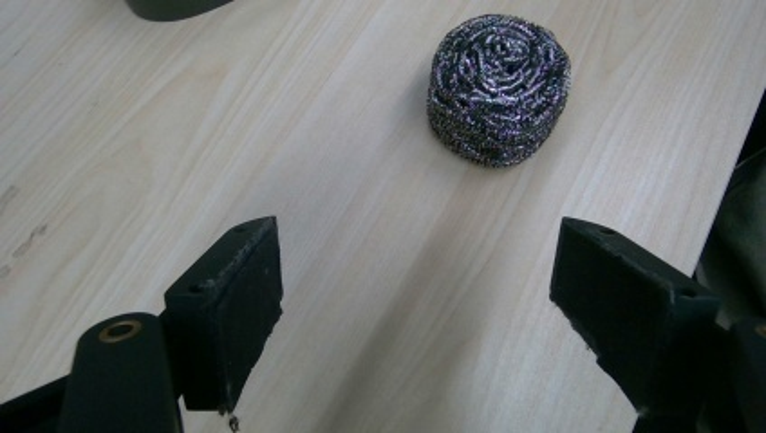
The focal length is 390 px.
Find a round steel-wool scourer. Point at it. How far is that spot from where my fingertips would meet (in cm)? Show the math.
Where the fingertips would meet: at (416, 242), depth ≈ 11.4 cm
Round steel-wool scourer: at (501, 80), depth ≈ 14.9 cm
Ahead = object depth − fingertip depth = 14.9 − 11.4 = 3.5 cm
Right of the fingertips ≈ 3.6 cm
Down from the fingertips ≈ -6.0 cm
Distance = √(ahead² + right² + down²) = √(3.5² + 3.6² + (-6.0)²) = 7.8 cm
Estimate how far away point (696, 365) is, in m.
0.066
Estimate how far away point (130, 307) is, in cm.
17.2
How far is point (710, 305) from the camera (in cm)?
6.4
